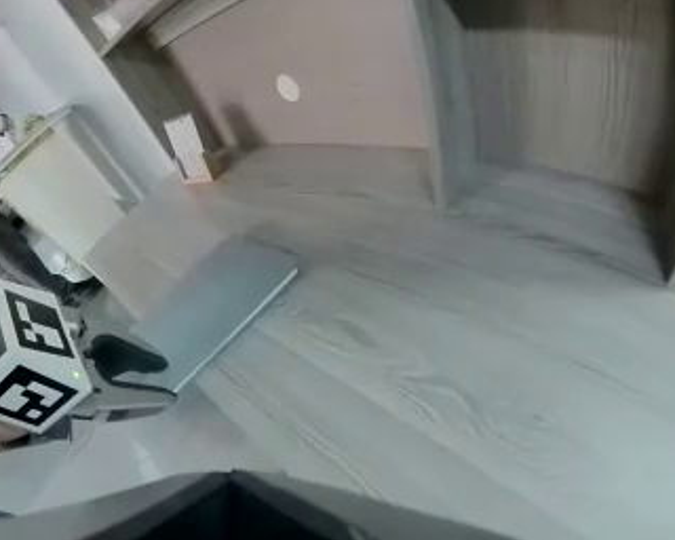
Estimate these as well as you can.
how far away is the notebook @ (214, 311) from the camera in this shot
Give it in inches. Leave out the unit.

14.1

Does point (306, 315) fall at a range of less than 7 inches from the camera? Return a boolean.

false

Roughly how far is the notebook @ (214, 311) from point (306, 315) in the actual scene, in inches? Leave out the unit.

4.6

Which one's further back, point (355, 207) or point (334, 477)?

point (355, 207)

